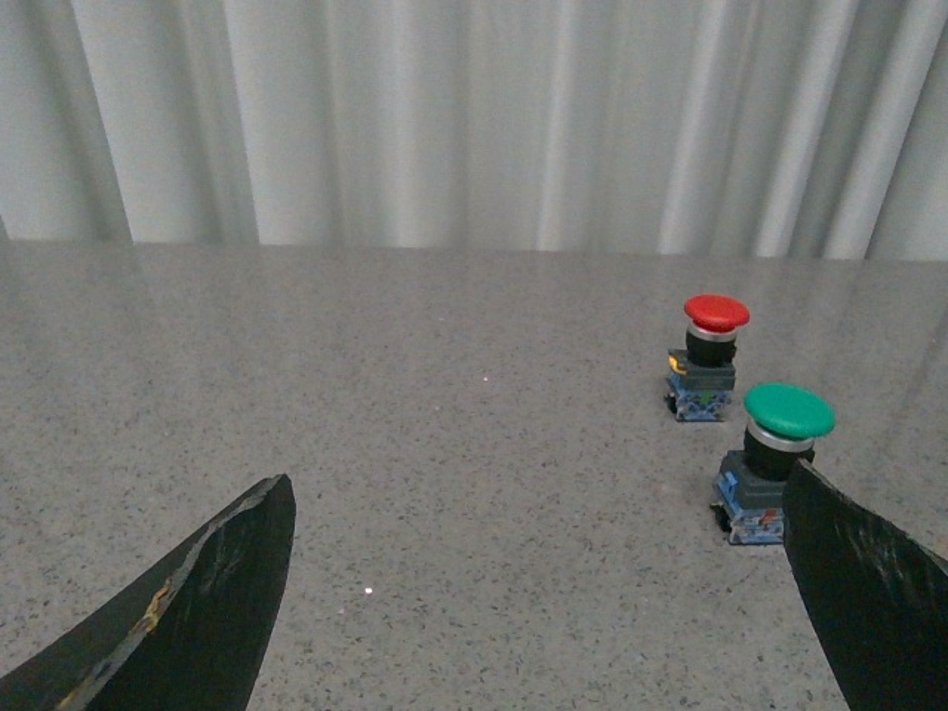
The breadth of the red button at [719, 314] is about 37 mm.
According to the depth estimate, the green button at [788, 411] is 261 mm from the camera.
